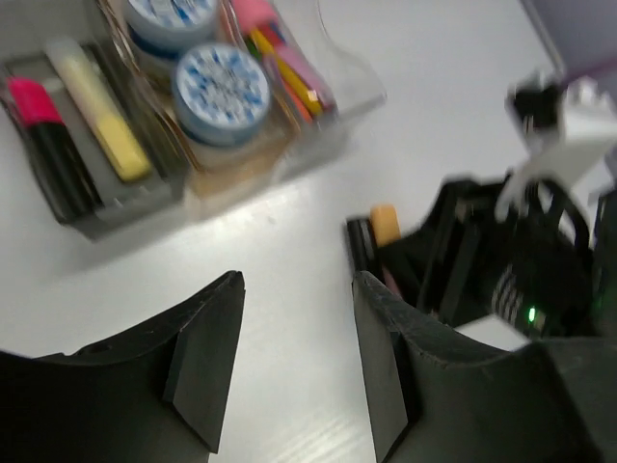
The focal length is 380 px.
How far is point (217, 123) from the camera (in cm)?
23.9
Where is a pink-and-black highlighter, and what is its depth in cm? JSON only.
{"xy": [43, 145], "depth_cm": 24.9}
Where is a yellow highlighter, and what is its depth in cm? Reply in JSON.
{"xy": [97, 110], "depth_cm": 26.8}
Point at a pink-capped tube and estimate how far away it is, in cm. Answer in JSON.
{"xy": [255, 14], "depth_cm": 30.2}
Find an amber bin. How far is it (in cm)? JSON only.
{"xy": [236, 164], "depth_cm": 26.7}
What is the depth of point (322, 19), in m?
0.379
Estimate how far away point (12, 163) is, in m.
0.264
